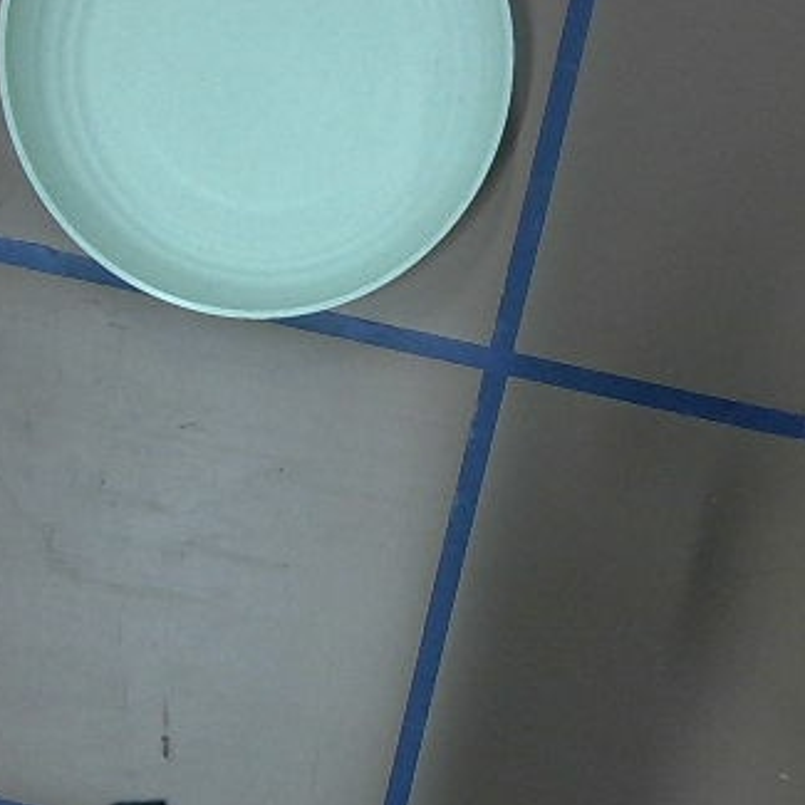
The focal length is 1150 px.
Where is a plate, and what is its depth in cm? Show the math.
Position in the image: (256, 18)
Endpoints: (1, 65), (511, 65)
Size in the image = 511 − 1 = 510 px
Physical size ≈ 20.0 cm
Depth = focal length × physical size ÷ size in the image = 1150 × 20.0 ÷ 510 = 45.1 cm
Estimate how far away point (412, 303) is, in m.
0.477
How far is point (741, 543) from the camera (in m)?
0.484
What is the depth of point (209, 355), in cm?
48.2
